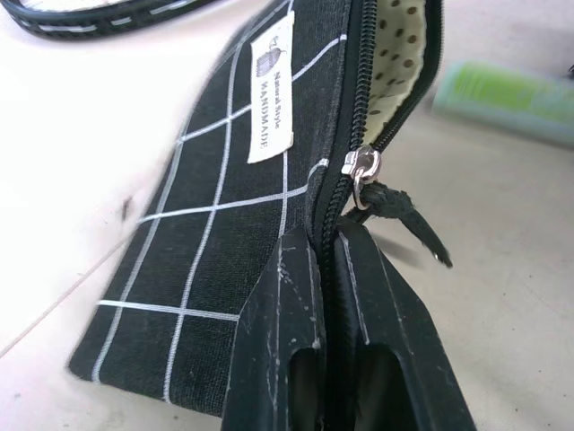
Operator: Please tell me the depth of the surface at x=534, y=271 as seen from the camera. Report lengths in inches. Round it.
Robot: About 5 in.
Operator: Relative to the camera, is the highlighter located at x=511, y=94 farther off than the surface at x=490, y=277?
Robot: yes
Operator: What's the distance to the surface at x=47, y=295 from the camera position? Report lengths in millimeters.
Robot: Close to 165 mm.
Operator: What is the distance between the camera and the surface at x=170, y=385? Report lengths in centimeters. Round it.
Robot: Depth: 11 cm.
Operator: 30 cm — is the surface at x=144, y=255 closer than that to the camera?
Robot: yes
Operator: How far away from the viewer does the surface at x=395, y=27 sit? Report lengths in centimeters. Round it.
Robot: Estimated at 11 cm.
